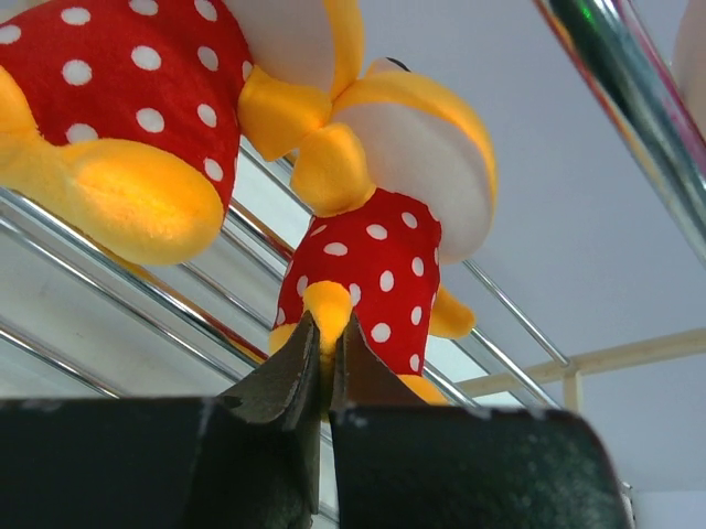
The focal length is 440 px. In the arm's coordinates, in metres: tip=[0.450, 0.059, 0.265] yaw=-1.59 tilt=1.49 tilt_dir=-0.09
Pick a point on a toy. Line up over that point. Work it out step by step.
Toy: at (403, 204)
Spot straight below the gripper: (336, 319)
Gap right in the image ~ 0.019 m
Gap up in the image ~ 0.052 m
Image right, in the arm's axes = (cos(yaw), sin(yaw)) = (cos(-1.59), sin(-1.59)) = (-0.019, -1.000)
Image up, in the arm's axes = (-sin(yaw), cos(yaw)) = (1.000, -0.019)
Move = gap right * image right + gap up * image up = 0.019 * (-0.019, -1.000) + 0.052 * (1.000, -0.019) = (0.052, -0.020) m
New position = tip + move = (0.450, 0.059) + (0.052, -0.020) = (0.502, 0.039) m
Length of the move = sqrt(0.052**2 + (-0.020)**2) = 0.056 m
Lined up already (within 0.02 m)? 0.056 >= 0.02, so no
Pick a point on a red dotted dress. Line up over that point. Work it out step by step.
Red dotted dress: at (378, 248)
Spot straight below the gripper: (336, 319)
Gap right in the image ~ 0.007 m
Gap up in the image ~ 0.027 m
Image right, in the arm's axes = (cos(yaw), sin(yaw)) = (cos(-1.59), sin(-1.59)) = (-0.019, -1.000)
Image up, in the arm's axes = (-sin(yaw), cos(yaw)) = (1.000, -0.019)
Move = gap right * image right + gap up * image up = 0.007 * (-0.019, -1.000) + 0.027 * (1.000, -0.019) = (0.027, -0.008) m
New position = tip + move = (0.450, 0.059) + (0.027, -0.008) = (0.477, 0.051) m
Length of the move = sqrt(0.027**2 + (-0.008)**2) = 0.028 m
Lined up already (within 0.02 m)? 0.028 >= 0.02, so no
